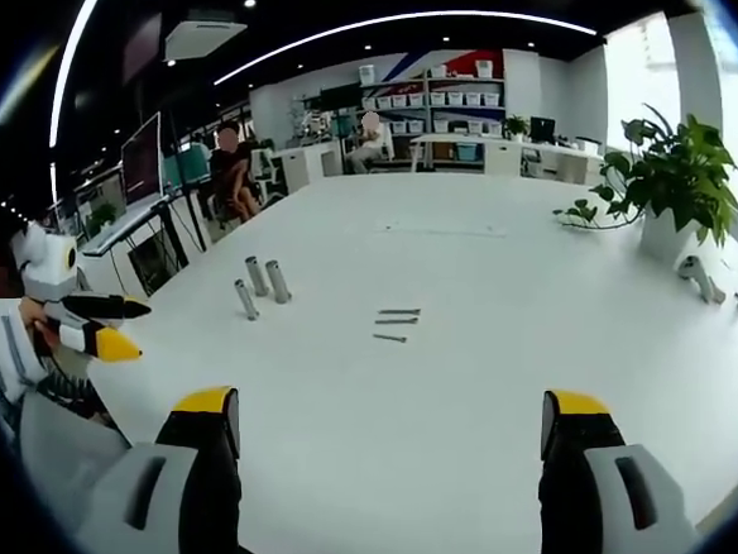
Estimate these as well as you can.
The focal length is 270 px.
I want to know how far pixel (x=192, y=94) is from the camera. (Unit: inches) 49.2 in
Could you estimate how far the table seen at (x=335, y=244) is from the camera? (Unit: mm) 543 mm
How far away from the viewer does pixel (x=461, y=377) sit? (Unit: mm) 246 mm
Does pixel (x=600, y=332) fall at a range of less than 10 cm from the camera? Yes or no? No
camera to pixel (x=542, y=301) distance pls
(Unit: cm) 31.5 cm
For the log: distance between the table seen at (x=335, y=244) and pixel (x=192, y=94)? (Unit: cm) 184.7 cm
